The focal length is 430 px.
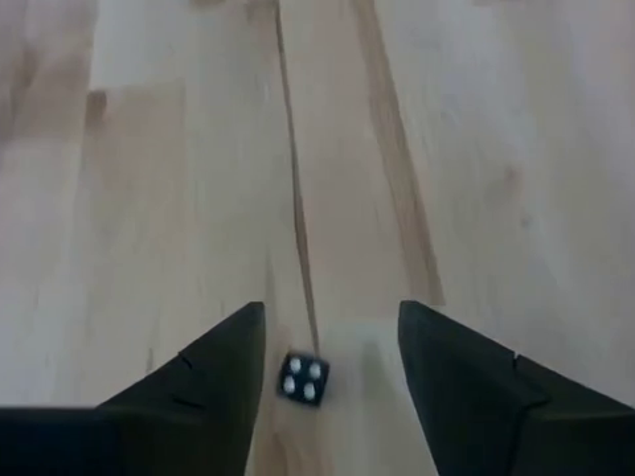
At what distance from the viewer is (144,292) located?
147 mm

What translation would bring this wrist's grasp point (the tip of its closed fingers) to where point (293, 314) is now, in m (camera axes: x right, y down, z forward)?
(-0.013, 0.006, 0.034)

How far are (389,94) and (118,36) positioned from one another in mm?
128

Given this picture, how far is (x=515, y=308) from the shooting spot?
0.144m

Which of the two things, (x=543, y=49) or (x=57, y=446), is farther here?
(x=543, y=49)

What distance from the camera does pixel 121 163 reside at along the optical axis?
0.168m

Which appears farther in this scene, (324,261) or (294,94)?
(294,94)

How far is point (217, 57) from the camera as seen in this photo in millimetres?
188

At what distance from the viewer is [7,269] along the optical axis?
151mm

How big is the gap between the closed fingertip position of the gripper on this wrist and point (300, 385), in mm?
37

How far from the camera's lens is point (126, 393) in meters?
0.060

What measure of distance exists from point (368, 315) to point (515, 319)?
0.157ft

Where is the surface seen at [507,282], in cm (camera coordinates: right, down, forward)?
(6.4, 1.5, 14.7)

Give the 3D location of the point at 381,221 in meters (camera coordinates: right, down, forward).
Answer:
(0.023, -0.006, 0.157)

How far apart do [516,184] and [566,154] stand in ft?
0.081

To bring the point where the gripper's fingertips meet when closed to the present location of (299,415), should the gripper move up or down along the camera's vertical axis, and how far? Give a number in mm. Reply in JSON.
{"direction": "down", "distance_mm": 35}

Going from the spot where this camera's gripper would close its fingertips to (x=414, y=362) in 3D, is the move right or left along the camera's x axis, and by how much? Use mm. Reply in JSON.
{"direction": "right", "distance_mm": 17}

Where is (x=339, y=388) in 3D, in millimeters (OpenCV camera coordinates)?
(7, 47, 135)

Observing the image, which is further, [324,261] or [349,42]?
[349,42]

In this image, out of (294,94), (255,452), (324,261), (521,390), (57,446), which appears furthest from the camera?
(294,94)

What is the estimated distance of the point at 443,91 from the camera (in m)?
0.179

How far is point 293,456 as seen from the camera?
0.127 meters

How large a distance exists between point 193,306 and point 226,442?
84 millimetres

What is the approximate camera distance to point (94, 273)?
150 mm

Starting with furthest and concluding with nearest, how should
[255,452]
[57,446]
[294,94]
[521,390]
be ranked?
[294,94] → [255,452] → [521,390] → [57,446]

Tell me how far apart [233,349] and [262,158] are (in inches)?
4.16

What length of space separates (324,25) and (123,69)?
0.303 ft
